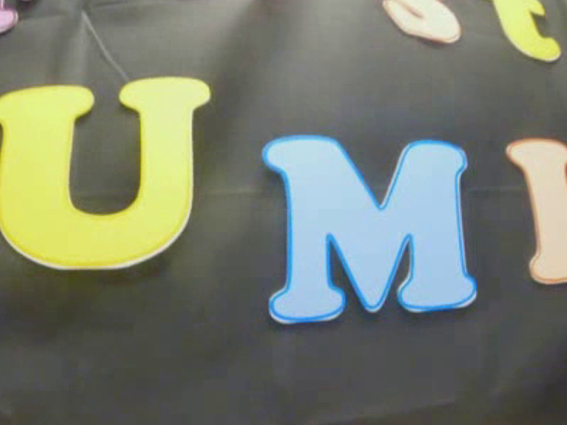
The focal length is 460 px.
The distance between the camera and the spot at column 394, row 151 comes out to 30.2 inches.
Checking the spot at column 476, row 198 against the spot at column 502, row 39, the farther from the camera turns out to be the spot at column 502, row 39.
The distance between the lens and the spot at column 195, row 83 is 27.8 inches.
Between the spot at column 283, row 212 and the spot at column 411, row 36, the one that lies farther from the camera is the spot at column 411, row 36.
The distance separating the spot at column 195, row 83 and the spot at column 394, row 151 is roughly 14.0 inches.
